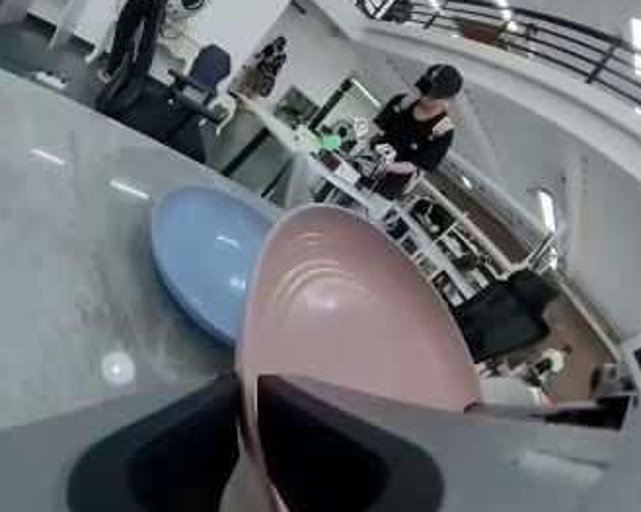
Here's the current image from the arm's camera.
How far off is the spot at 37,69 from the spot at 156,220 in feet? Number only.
8.4

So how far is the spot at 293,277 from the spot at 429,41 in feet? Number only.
15.0

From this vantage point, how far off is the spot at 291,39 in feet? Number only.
16.0

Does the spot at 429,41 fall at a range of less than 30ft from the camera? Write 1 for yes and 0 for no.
1

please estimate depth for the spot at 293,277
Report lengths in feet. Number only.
0.5

